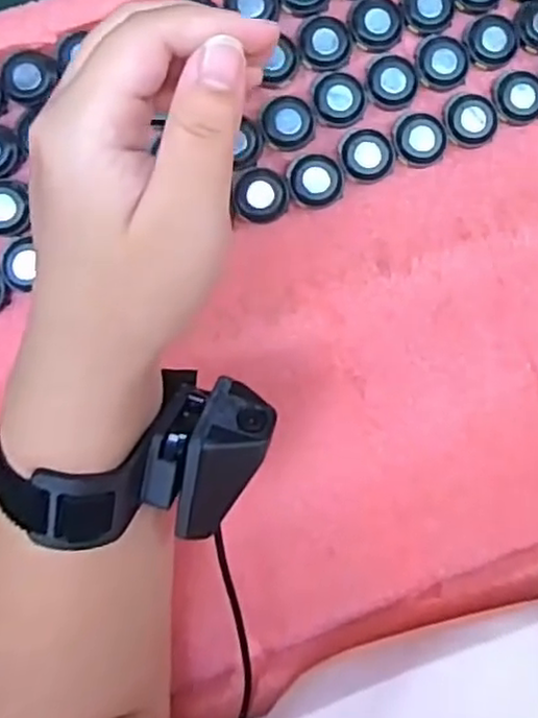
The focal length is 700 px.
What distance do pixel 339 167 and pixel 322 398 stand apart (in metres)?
0.124

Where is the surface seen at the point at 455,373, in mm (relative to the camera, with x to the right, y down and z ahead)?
(103, 4, 381)

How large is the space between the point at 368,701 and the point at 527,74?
304 millimetres

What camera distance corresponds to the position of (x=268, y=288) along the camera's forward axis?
1.243 feet

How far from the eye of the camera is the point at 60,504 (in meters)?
0.266

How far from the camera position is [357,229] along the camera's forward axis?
14.58 inches

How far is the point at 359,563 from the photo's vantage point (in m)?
0.400

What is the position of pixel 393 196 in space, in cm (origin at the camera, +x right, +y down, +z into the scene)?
(6.9, -9.0, 36.5)

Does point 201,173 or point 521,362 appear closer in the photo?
point 201,173

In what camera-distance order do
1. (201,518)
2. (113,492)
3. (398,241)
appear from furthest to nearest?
(398,241) → (201,518) → (113,492)

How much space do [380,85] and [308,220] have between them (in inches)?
3.28

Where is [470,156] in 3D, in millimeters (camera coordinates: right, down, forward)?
(112, -113, 359)

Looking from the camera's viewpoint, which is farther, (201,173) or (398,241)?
(398,241)

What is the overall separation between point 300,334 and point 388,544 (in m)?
0.120

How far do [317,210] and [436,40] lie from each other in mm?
115

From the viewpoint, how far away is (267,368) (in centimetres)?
38.5

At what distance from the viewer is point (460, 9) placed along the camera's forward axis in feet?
1.124

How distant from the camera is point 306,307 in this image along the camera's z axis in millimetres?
380

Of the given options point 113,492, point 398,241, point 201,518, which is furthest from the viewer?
point 398,241

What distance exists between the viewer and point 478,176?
0.362 m

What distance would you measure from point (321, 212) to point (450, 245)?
2.91 inches

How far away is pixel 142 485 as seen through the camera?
0.290 meters
